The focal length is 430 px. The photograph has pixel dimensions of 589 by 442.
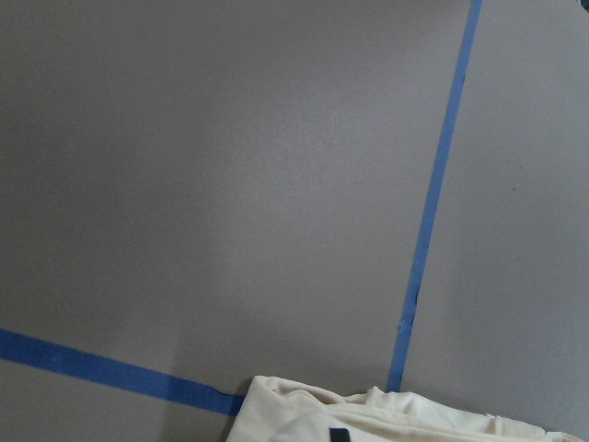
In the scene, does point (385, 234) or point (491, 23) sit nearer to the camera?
point (385, 234)

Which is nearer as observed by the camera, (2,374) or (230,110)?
(2,374)

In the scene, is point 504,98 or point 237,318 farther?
point 504,98

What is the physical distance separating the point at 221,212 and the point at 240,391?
85 mm

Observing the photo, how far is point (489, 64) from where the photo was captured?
0.318m

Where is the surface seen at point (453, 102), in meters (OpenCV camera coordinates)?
(0.109, -0.083, 0.294)

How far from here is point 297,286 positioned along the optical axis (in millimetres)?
220

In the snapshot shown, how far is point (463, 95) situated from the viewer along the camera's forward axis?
300mm

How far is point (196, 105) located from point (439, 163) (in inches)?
6.35

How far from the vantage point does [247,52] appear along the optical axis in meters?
0.222

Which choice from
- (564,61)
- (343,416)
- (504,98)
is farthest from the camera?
(564,61)

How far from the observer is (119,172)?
185 millimetres

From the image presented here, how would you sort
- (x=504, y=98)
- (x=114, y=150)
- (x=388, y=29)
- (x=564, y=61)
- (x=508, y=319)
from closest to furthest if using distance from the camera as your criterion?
(x=114, y=150) → (x=388, y=29) → (x=508, y=319) → (x=504, y=98) → (x=564, y=61)

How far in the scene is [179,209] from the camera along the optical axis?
19.6 cm

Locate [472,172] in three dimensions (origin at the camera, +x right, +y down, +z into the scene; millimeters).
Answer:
(122, -35, 295)

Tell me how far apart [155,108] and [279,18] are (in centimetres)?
9.0

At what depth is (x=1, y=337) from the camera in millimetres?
158

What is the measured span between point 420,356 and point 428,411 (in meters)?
0.030

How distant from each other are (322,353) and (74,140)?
154 mm

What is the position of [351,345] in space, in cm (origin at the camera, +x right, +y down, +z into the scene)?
(3.0, 6.6, 23.2)

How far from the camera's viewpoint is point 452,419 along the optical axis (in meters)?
0.246

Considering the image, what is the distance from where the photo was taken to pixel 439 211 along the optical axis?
275 millimetres

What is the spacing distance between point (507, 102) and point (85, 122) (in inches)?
11.45
